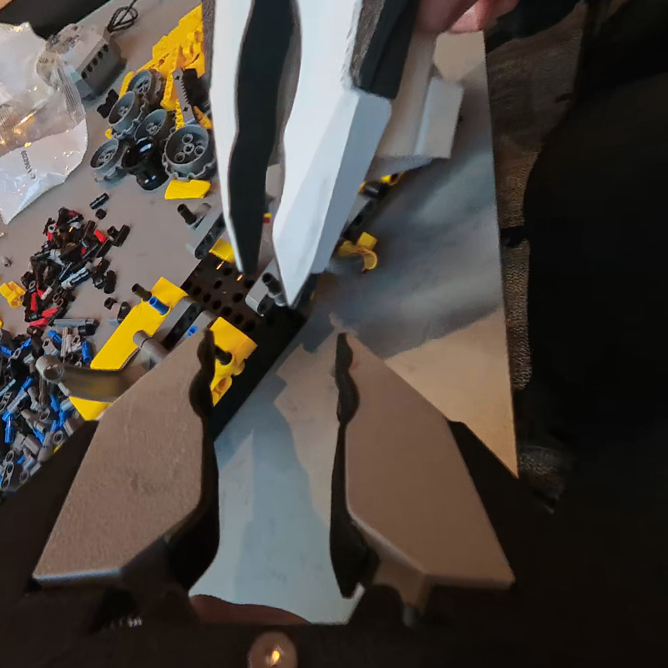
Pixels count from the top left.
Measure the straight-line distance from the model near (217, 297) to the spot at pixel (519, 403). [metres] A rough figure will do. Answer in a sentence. From the model near (217, 297) to the spot at pixel (519, 403) it is 0.19 meters.
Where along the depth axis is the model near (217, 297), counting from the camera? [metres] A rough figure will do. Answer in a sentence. In camera coordinates, the model near (217, 297) has a depth of 0.18 meters.
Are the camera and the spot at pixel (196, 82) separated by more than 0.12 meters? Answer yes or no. Yes.
